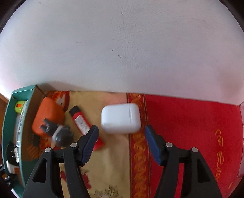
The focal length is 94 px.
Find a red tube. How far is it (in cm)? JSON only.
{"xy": [85, 126], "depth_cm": 13.1}
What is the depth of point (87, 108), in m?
0.154
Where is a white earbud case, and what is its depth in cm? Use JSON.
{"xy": [120, 118], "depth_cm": 12.5}
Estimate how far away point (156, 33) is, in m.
0.066
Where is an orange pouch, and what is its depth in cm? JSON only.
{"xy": [47, 117], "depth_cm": 11.1}
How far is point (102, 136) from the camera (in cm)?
13.3
